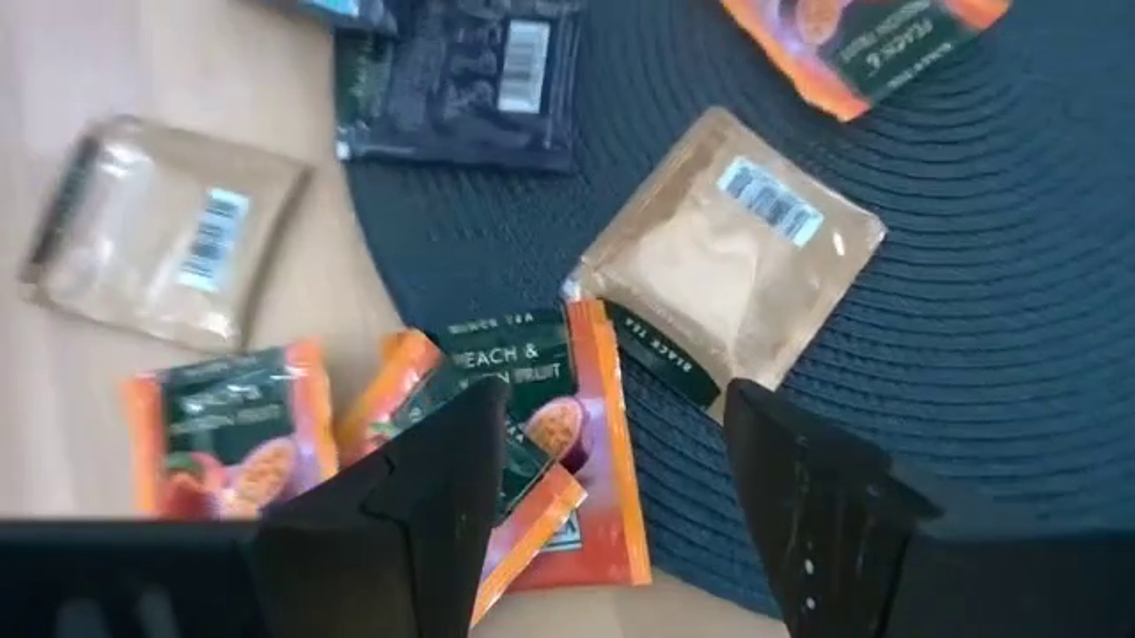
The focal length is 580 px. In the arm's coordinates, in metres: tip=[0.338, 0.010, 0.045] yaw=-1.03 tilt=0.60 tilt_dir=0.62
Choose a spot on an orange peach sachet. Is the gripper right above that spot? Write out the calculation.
Orange peach sachet: at (531, 399)
Where the gripper would land: (614, 427)
Gap right in the image ≈ -0.023 m
Gap up in the image ≈ 0.007 m
Image right, in the arm's axes = (cos(yaw), sin(yaw)) = (cos(-1.03), sin(-1.03)) = (0.515, -0.857)
Image up, in the arm's axes = (-sin(yaw), cos(yaw)) = (0.857, 0.515)
Move = gap right × image right + gap up × image up = -0.023 × (0.515, -0.857) + 0.007 × (0.857, 0.515) = (-0.006, 0.023) m
Target = tip + move = (0.338, 0.010) + (-0.006, 0.023) = (0.332, 0.033) m
Length of the move = √((-0.006)² + 0.023²) = 0.024 m
Lined up (within 0.02 m)? 0.024 ≥ 0.02, so no
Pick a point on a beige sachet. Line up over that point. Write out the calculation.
Beige sachet: at (736, 266)
Where the gripper would land: (614, 427)
Gap right in the image ≈ 0.035 m
Gap up in the image ≈ 0.045 m
Image right, in the arm's axes = (cos(yaw), sin(yaw)) = (cos(-1.03), sin(-1.03)) = (0.515, -0.857)
Image up, in the arm's axes = (-sin(yaw), cos(yaw)) = (0.857, 0.515)
Move = gap right × image right + gap up × image up = 0.035 × (0.515, -0.857) + 0.045 × (0.857, 0.515) = (0.057, -0.007) m
Target = tip + move = (0.338, 0.010) + (0.057, -0.007) = (0.395, 0.003) m
Length of the move = √(0.057² + (-0.007)²) = 0.057 m
Lined up before the move (within 0.02 m)? 0.057 ≥ 0.02, so no
